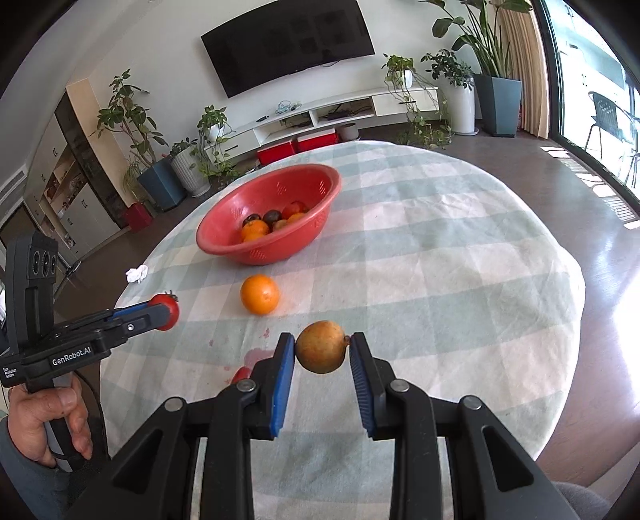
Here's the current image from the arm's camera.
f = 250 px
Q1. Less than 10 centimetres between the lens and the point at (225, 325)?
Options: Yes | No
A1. No

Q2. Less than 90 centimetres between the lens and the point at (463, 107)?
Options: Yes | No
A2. No

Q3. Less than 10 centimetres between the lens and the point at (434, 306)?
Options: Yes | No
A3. No

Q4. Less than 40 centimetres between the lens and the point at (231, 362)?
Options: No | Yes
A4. Yes

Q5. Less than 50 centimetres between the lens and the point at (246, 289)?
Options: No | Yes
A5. Yes

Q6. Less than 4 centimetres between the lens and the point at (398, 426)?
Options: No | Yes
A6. No

